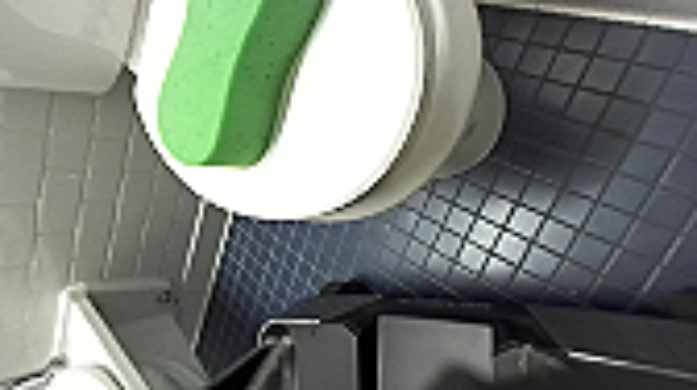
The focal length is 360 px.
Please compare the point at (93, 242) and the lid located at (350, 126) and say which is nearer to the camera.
lid located at (350, 126)
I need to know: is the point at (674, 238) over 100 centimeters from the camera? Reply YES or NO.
NO
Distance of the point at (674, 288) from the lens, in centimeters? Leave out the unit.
52.5
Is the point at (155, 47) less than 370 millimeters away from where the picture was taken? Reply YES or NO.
NO
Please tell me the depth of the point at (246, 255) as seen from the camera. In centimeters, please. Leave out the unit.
115.1
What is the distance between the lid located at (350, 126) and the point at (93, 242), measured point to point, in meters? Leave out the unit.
0.867
